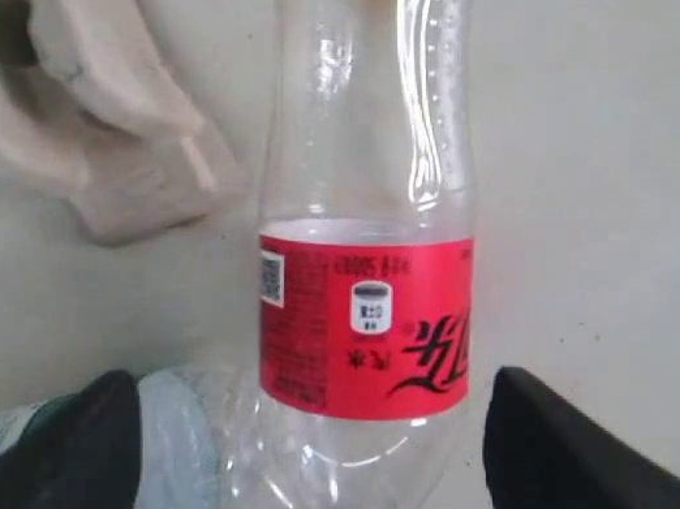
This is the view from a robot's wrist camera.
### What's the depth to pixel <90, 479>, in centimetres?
9.6 cm

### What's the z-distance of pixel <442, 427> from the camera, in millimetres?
224 mm

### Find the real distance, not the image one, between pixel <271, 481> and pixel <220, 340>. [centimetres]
5.8 cm

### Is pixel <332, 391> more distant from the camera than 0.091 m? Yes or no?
yes

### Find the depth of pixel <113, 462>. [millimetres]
105 mm

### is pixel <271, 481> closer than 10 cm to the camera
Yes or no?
no

